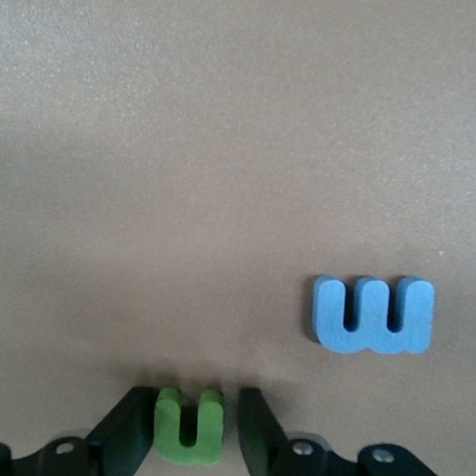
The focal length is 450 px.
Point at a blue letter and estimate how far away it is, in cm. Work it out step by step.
Position in the image: (374, 315)
Edge pixels: (311, 315), (432, 315)
Apparent span = 432 - 311 = 121 px
True span ~ 3.7 cm
Distance = focal length * true span / apparent span = 450 * 3.7 / 121 = 13.8 cm
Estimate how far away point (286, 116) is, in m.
0.14
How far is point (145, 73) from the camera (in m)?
0.14
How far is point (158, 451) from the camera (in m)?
0.14
